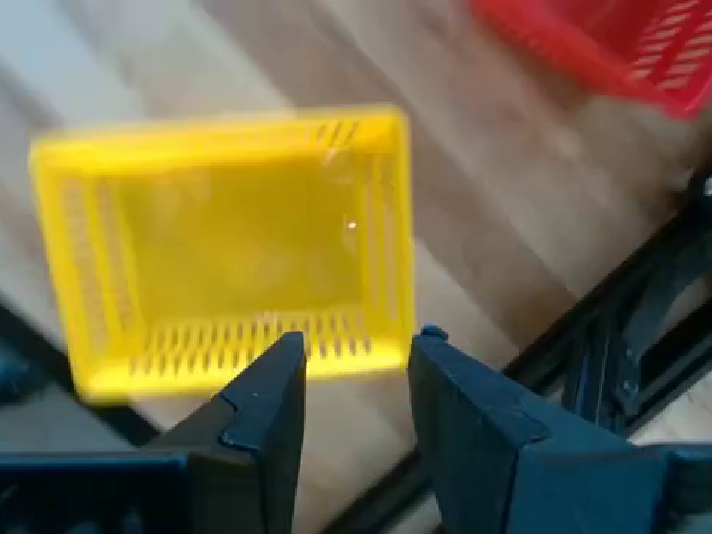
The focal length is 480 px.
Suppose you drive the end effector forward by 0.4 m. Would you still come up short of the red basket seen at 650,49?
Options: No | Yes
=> No
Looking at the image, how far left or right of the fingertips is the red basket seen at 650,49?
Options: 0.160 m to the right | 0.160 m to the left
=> 0.160 m to the right
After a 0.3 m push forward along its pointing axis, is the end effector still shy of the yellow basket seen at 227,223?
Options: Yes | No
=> No
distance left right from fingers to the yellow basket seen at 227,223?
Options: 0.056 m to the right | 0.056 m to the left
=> 0.056 m to the left
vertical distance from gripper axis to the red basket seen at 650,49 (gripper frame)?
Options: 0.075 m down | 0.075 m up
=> 0.075 m up
